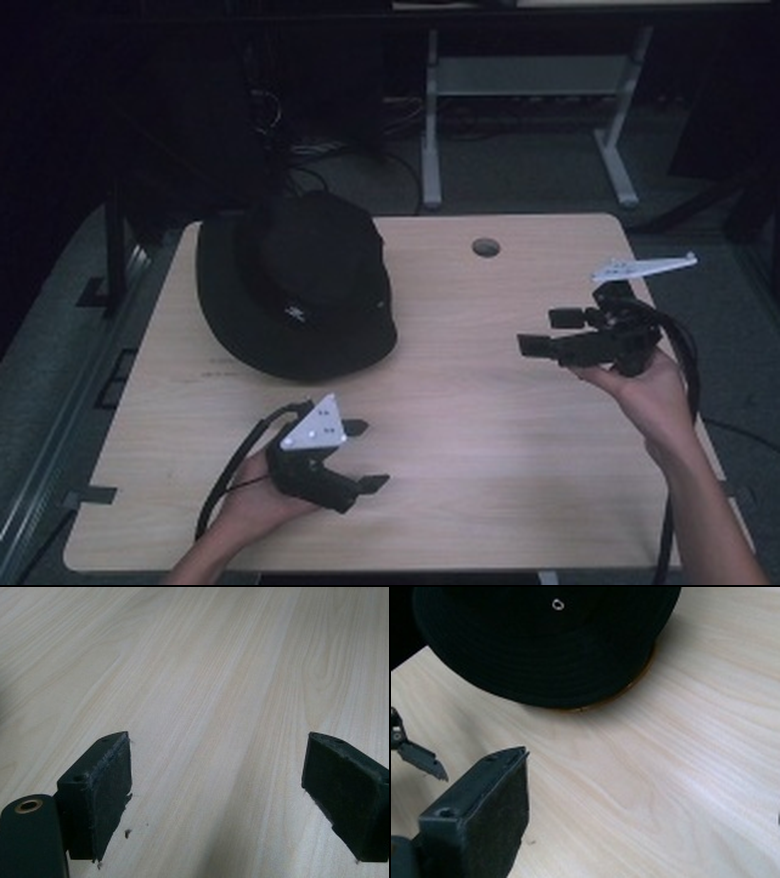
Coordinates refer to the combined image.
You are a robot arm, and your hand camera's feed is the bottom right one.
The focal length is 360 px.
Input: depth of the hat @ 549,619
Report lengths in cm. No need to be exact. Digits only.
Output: 27
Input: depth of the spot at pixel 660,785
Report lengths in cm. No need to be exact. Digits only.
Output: 28
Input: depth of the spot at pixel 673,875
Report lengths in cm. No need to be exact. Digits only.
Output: 24
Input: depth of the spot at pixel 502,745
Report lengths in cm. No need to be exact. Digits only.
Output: 38
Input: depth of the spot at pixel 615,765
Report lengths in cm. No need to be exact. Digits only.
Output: 31
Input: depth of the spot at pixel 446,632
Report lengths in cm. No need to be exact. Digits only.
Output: 34
